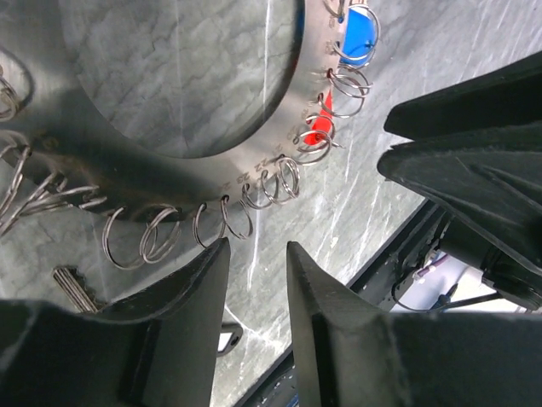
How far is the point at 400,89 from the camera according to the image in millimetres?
222

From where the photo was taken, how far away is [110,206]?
11.5cm

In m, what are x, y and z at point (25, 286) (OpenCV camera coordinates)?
(-0.081, 0.027, 0.108)

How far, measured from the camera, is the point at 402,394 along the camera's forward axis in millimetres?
29

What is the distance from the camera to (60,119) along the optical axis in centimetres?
9.5

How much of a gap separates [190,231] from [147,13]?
84 mm

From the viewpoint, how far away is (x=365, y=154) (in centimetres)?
22.6

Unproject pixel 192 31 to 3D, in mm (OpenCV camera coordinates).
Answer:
(-26, -57, 111)

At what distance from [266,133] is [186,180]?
44 millimetres

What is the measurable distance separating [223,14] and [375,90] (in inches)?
4.62

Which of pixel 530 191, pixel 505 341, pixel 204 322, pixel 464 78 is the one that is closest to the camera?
pixel 505 341

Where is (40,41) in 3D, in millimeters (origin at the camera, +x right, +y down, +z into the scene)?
(-59, -42, 85)

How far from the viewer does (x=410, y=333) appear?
0.032m

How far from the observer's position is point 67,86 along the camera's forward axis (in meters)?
0.093

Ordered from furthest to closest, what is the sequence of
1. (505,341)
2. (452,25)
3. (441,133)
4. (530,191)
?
1. (452,25)
2. (441,133)
3. (530,191)
4. (505,341)

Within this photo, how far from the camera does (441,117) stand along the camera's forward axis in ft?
0.481

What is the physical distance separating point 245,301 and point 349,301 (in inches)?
5.14

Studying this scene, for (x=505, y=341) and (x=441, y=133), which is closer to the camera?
(x=505, y=341)

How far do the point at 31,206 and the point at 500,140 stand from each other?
5.97 inches

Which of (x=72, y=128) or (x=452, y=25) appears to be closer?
(x=72, y=128)

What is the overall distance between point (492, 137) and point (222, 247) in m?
0.104

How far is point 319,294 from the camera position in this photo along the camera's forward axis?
0.278ft
